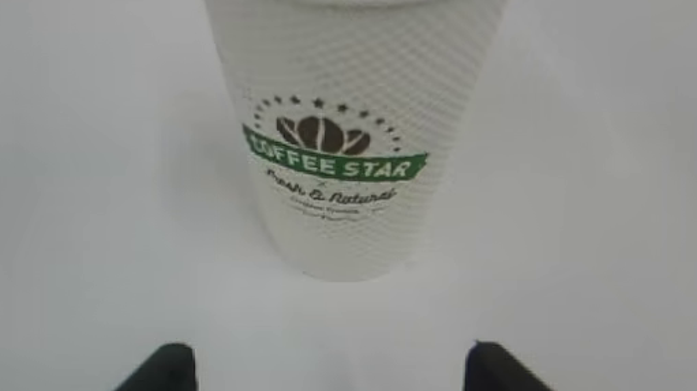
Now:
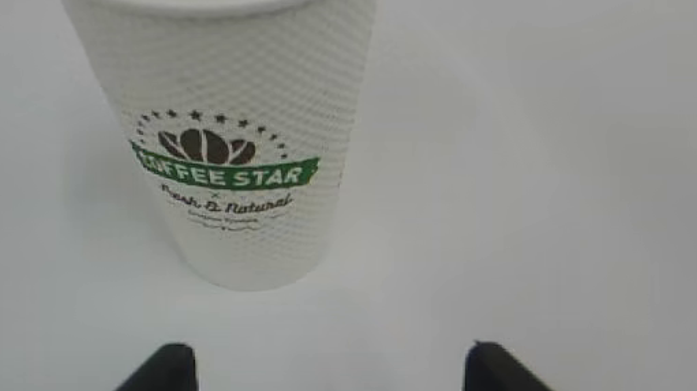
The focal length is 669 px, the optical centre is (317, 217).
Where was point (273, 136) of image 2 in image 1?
[390, 129]
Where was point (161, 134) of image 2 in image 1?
[279, 119]
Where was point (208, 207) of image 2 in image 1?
[312, 195]
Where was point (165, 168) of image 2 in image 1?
[276, 153]
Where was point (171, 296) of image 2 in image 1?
[261, 279]
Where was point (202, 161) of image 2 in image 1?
[316, 149]
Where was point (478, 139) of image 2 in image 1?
[575, 147]
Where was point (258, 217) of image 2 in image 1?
[360, 208]
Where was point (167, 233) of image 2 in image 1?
[258, 218]
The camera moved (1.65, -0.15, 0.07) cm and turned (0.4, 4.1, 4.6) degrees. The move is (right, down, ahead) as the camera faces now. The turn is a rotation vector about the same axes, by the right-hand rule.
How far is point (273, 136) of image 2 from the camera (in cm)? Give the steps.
Same point in image 1: (390, 129)
Lens distortion: small
Without the rotation = (390, 129) rotated by (-0.4, -4.1, -4.6) degrees = (335, 131)
Disparity in x = 335 - 273 = 62 px
Pixels from centre = 335 - 317 = 18 px
Depth = (focal length * move right - pixels from centre * move ahead) / disparity = (669 * 1.65 - 18 * 0.07) / 62 = (1103.85 - 1.26) / 62 = 1102.59 / 62 = 17.8 cm
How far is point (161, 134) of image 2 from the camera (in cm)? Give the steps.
Same point in image 1: (279, 119)
Lens distortion: small
Without the rotation = (279, 119) rotated by (-0.4, -4.1, -4.6) degrees = (223, 128)
Disparity in x = 223 - 161 = 62 px
Pixels from centre = 223 - 317 = -94 px
Depth = (focal length * move right - pixels from centre * move ahead) / disparity = (669 * 1.65 - (-94) * 0.07) / 62 = (1103.85 - (-6.58)) / 62 = 1110.43 / 62 = 17.9 cm
